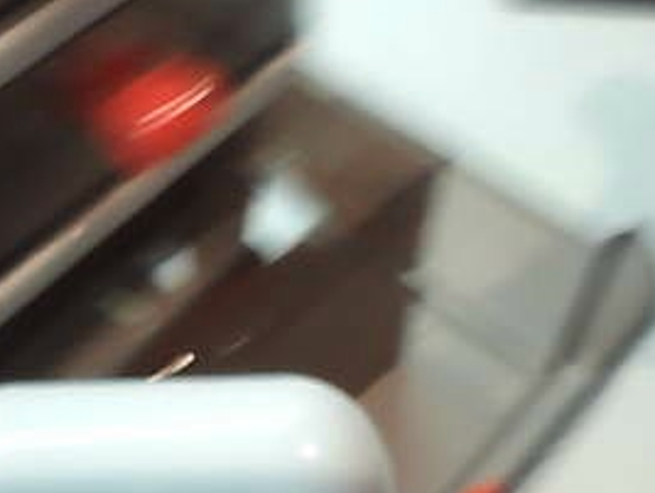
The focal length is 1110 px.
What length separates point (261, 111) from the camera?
0.870 ft

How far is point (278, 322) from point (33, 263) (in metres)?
0.095

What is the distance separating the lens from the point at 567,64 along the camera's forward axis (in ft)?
1.553

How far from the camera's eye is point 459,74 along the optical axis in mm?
466

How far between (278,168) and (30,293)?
105mm

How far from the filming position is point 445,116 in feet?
1.472

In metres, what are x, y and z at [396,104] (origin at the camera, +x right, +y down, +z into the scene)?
(0.027, -0.057, 0.451)

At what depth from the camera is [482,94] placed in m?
0.459

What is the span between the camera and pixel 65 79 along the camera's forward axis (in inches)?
7.79

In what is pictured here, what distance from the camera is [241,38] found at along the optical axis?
23.5 centimetres

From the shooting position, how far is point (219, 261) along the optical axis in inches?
10.54

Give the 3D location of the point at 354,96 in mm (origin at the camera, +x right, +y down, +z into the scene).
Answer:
(8, -42, 318)

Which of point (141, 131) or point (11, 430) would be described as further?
point (141, 131)

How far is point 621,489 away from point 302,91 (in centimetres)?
15.5

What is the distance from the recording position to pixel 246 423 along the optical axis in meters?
0.094

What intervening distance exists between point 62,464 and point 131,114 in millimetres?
115

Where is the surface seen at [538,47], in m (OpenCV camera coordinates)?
(0.089, -0.084, 0.480)

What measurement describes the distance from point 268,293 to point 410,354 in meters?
0.107

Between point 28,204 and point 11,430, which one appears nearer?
point 11,430

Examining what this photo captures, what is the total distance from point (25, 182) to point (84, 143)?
0.014 meters
